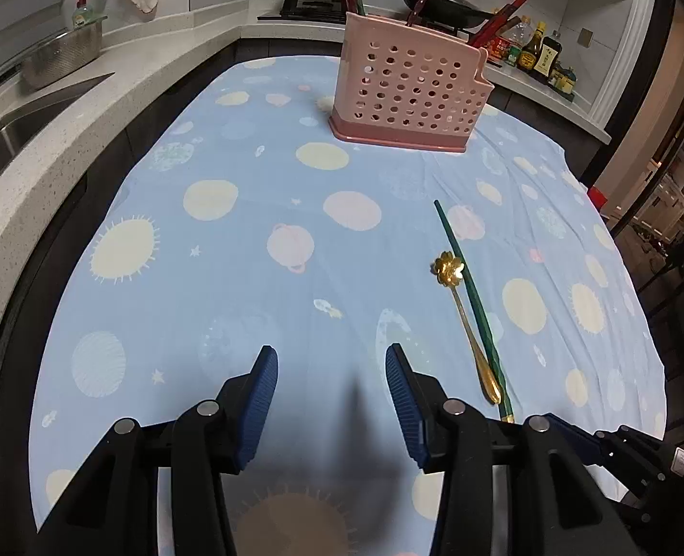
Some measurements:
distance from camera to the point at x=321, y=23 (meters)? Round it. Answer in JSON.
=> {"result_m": 0.58}
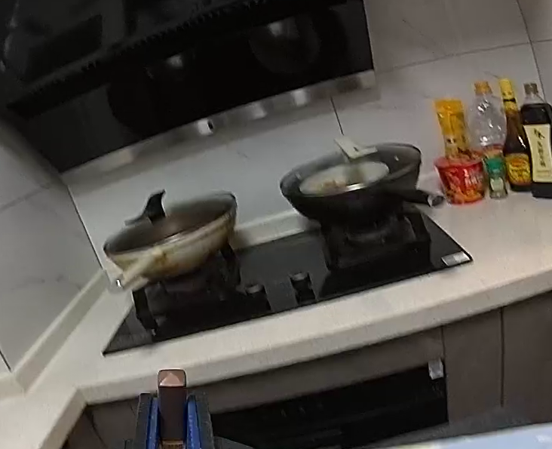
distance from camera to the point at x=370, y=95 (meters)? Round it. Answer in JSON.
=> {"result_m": 1.23}
